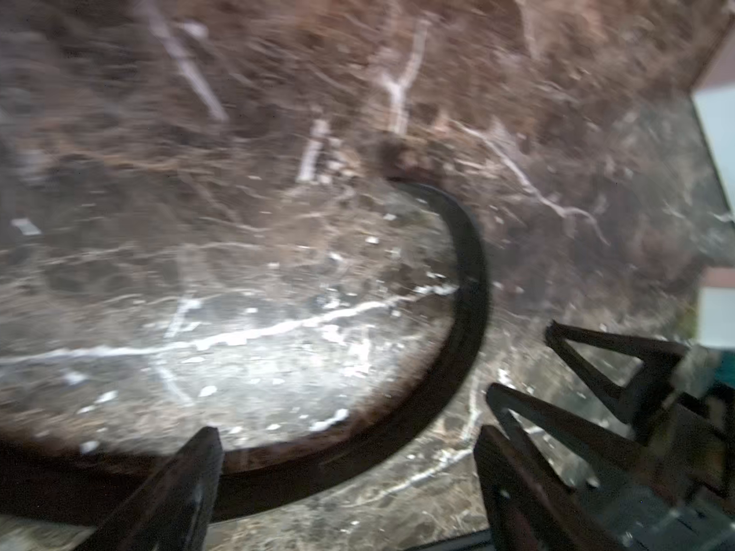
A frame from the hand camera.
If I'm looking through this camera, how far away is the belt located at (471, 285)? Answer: approximately 26.9 cm
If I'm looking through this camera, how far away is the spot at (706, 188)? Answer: approximately 40.3 cm
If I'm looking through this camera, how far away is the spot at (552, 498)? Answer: approximately 7.0 cm
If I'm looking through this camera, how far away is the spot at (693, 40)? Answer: approximately 32.7 cm
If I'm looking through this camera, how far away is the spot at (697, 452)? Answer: approximately 14.4 cm
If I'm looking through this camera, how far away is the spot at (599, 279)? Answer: approximately 35.3 cm
